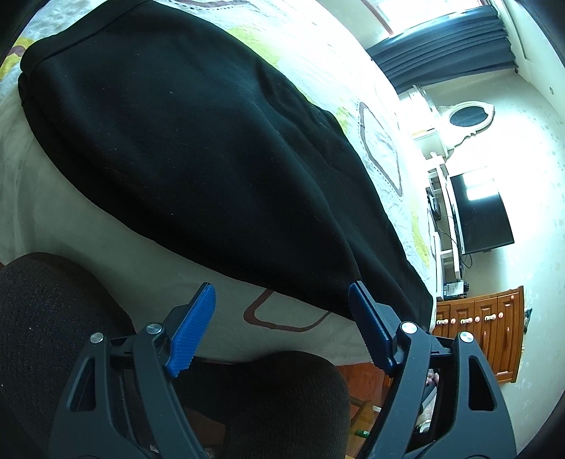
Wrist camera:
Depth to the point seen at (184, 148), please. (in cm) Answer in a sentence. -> It's roughly 10.6 cm from the lens.
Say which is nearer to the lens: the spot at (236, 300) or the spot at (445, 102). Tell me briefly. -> Closer: the spot at (236, 300)
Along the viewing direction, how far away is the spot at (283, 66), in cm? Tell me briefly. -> Roughly 24.5 cm.
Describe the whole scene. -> A large piece of black fabric lies across a bed with a pale patterned sheet, with gripper fingers tipped in blue in the foreground. Beyond the bed are a dark screen, a wooden cabinet and a dark curtain near a bright window. The wide-angle view makes the room look curved and tilted.
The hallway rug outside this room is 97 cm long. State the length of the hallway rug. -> The hallway rug is 97 cm long.
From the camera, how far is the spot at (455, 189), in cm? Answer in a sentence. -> It's roughly 155.7 cm from the lens.
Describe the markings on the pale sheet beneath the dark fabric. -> brown outlined shapes and yellow-green patches
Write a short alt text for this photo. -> A gripper with blue-tipped fingers beside black fabric spread on a bed in a bedroom.
